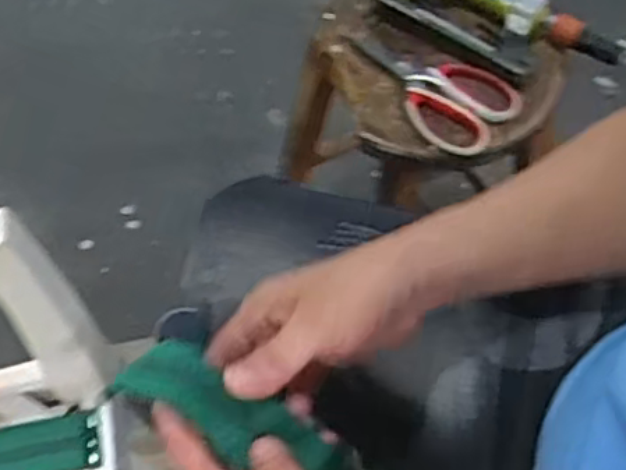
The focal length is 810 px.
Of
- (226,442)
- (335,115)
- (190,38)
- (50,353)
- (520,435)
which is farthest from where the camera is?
(190,38)

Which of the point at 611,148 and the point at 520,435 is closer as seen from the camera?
the point at 611,148

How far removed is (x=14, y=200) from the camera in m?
1.321

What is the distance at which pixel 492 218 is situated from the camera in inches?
19.08

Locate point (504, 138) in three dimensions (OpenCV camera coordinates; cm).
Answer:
(18.1, -9.1, 75.7)

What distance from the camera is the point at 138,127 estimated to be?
129.6cm

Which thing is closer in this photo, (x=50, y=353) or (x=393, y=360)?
(x=393, y=360)

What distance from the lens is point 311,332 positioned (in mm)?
462

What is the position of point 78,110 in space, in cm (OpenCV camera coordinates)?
(-36.6, -19.5, 126.8)

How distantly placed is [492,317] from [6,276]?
12.96 inches

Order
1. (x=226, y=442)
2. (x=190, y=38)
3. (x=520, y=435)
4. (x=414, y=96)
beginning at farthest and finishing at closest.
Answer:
(x=190, y=38) → (x=414, y=96) → (x=520, y=435) → (x=226, y=442)

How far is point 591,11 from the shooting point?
150.2 centimetres

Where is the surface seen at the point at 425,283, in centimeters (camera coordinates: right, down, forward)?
(6.8, 2.9, 48.1)

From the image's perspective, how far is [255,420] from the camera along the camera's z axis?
0.470m

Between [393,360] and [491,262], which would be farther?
[393,360]

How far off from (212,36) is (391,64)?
65.3 centimetres

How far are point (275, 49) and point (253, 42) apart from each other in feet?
0.166

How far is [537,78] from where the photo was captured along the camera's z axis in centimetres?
75.1

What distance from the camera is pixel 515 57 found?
760 mm

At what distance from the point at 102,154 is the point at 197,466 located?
94.8cm

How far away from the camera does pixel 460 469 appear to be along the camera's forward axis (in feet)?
1.733

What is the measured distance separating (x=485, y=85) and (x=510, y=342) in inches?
12.06

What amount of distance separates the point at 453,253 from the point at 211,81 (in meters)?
0.914
